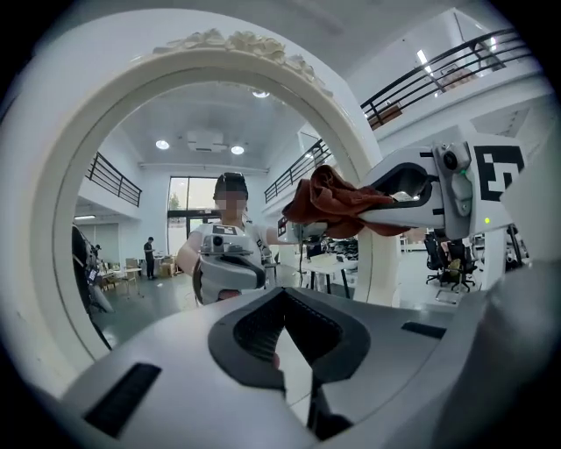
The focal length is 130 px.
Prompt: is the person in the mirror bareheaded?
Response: No, they have something dark on their head.

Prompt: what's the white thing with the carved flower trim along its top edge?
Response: A mirror frame

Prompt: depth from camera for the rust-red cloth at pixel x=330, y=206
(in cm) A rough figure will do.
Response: 14 cm.

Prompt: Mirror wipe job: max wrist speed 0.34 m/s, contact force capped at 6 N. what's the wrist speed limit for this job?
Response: 0.34 m/s

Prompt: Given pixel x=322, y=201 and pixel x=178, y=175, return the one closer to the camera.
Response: Pixel x=322, y=201.

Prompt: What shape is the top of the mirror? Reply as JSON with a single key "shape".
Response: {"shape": "arched"}

